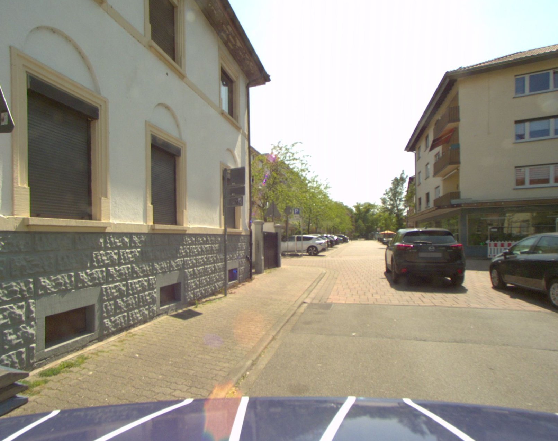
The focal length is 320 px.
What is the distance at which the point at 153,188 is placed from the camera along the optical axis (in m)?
5.37

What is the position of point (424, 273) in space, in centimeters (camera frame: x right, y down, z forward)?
(370, 141, 863)

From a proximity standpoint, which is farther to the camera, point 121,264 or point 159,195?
point 159,195

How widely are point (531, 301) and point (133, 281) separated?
9.36 metres

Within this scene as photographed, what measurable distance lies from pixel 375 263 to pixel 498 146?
1150 cm

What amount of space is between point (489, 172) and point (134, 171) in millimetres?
23177

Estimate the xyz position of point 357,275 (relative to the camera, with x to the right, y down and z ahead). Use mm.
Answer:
(3102, 2329, 13402)

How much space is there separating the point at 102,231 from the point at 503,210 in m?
23.9

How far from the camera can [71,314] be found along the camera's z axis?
134 inches

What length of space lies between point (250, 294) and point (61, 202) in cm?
549

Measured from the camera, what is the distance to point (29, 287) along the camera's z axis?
9.67 feet

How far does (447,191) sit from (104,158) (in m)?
27.5

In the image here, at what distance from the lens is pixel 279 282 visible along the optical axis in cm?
1100

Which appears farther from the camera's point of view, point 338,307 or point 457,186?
point 457,186

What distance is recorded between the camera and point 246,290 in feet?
29.9

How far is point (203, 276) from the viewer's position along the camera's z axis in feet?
22.2

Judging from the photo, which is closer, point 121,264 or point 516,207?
point 121,264

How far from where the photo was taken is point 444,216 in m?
26.6

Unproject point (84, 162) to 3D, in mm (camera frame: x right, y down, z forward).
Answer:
(-2565, -748, 3899)

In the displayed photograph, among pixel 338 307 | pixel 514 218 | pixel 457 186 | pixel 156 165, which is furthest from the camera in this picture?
pixel 457 186

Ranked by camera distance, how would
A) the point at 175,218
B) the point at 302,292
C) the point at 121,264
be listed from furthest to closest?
the point at 302,292 → the point at 175,218 → the point at 121,264

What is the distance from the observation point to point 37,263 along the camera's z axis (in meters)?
3.06

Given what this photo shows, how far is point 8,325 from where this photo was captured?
8.92 ft
